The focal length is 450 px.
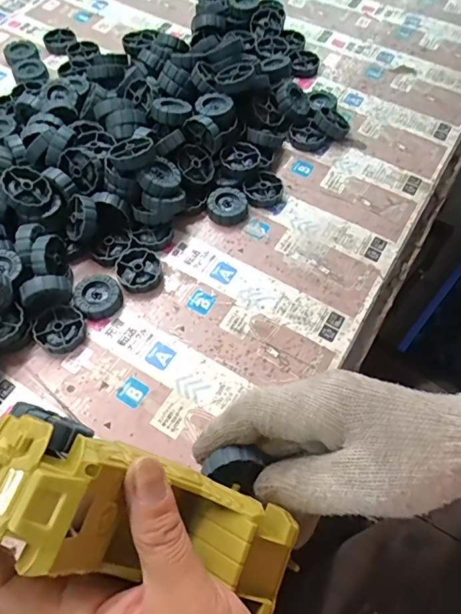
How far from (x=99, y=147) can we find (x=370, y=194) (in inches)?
10.44

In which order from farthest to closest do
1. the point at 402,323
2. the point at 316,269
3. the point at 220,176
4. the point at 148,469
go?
the point at 402,323 > the point at 220,176 > the point at 316,269 > the point at 148,469

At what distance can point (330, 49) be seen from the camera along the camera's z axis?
560 millimetres

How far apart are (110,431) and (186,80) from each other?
0.347 m

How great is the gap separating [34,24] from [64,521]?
2.102 feet

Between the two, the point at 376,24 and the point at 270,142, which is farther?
the point at 376,24

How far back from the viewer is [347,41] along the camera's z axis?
0.568m

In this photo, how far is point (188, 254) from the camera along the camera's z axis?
0.415 m

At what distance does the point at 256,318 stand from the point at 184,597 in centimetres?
22.9

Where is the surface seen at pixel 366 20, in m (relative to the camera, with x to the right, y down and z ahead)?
(0.177, -0.371, 0.583)

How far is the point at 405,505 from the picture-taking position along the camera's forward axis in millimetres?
222

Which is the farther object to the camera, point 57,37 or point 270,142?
point 57,37

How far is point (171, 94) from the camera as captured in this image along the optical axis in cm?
45.6

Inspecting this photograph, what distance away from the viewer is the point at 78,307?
37.0cm

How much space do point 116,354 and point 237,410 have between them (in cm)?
14.2

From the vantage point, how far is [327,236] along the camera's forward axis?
424mm

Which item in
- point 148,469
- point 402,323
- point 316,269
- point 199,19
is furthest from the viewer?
point 402,323

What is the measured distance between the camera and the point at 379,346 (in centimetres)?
51.0

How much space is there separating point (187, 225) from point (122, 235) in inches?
2.43

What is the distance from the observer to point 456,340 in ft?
3.324

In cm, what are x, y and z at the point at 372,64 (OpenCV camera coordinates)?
(17.1, -29.3, 54.3)

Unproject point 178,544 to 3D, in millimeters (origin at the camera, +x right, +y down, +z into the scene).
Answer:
(-22, 102, 194)

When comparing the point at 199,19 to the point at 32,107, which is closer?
the point at 32,107
